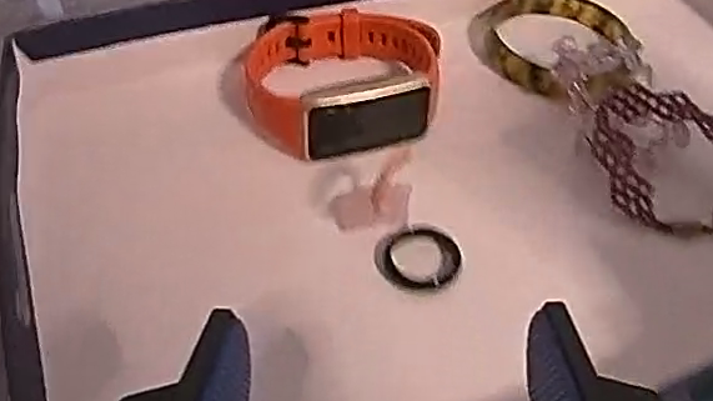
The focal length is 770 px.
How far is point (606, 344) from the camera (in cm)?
20.2
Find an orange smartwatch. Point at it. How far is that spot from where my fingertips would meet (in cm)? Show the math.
Where the fingertips would meet: pixel (384, 331), depth ≈ 13.1 cm
Orange smartwatch: pixel (375, 111), depth ≈ 24.1 cm
Forward = object depth - fingertip depth = 24.1 - 13.1 = 11.0 cm
Right of the fingertips ≈ -0.3 cm
Down from the fingertips ≈ -4.1 cm
Distance = √(forward² + right² + down²) = √(11.0² + (-0.3)² + (-4.1)²) = 11.7 cm
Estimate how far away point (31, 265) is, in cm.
20.5
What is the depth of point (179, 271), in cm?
20.9
